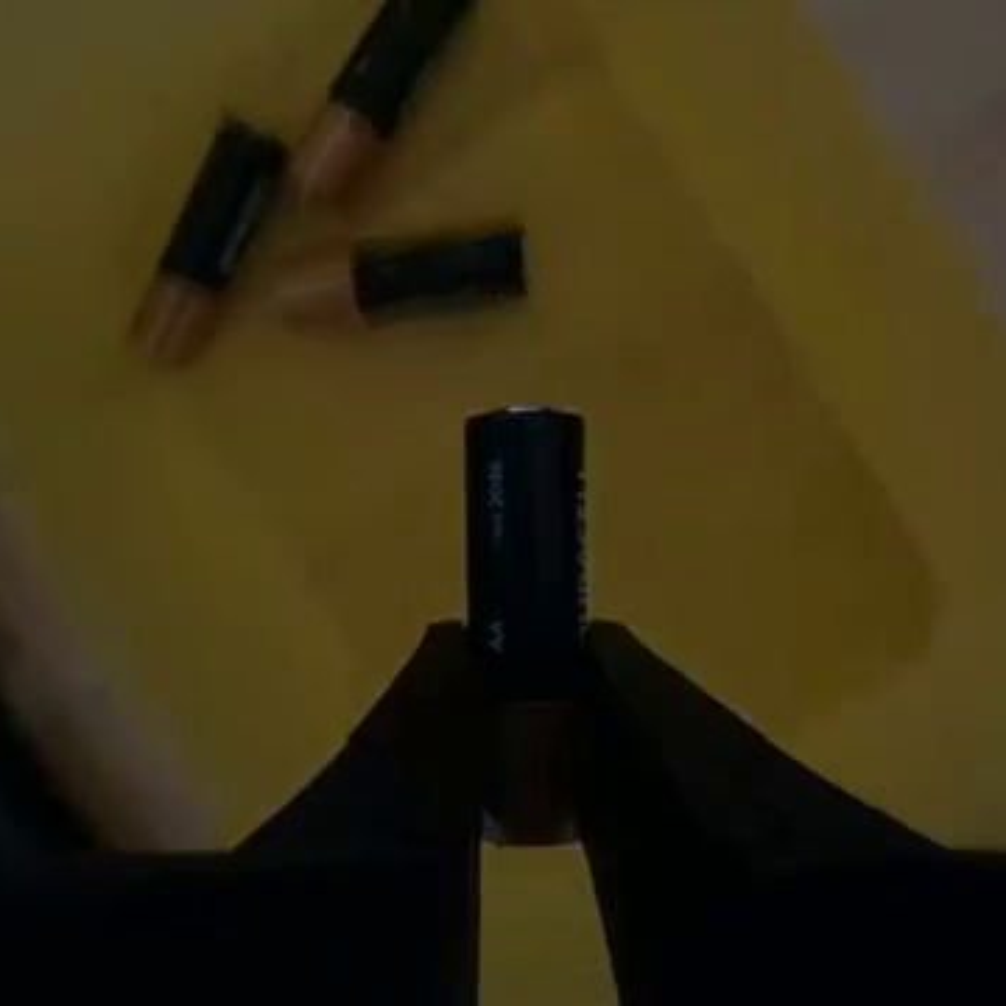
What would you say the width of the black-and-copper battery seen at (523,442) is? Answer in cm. 1.2
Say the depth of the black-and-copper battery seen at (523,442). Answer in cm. 9.6
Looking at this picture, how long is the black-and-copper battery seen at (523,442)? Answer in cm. 4.5
